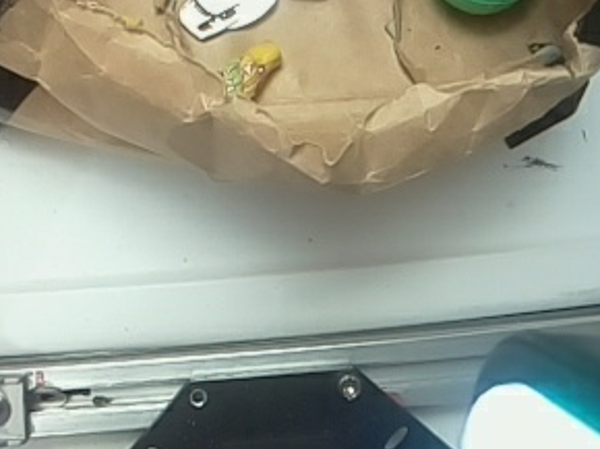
Q1. From this vantage point, how far off is the white lid at column 245, row 241? Tell me briefly.
A1. 28.3 centimeters from the camera.

Q2. How far are the spot at column 327, row 143 and the white lid at column 245, row 241 from each other? Answer in a sentence.
A2. The distance is about 11.3 centimeters.

Q3. Could you estimate how far the spot at column 292, row 19 is from the camera? Tell me briefly.
A3. Estimated at 28.6 centimeters.

Q4. Please verify whether the lens is less than 8 centimeters from the spot at column 327, row 143.
A4. no

